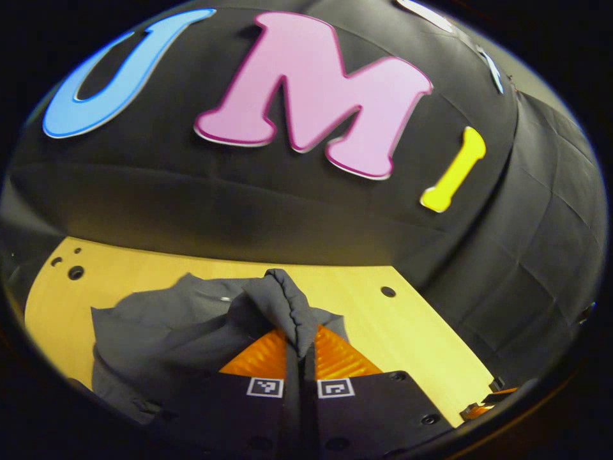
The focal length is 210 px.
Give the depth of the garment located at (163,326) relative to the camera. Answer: 24.2 cm
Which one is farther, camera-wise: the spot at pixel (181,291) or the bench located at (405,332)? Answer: the bench located at (405,332)
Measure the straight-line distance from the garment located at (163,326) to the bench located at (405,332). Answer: 51.3 cm
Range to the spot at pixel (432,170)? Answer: 37.3 cm
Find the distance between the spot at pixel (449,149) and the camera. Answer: 34.0 cm
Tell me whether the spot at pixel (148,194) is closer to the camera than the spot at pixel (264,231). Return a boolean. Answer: true
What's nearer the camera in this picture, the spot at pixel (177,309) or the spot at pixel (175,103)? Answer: the spot at pixel (175,103)
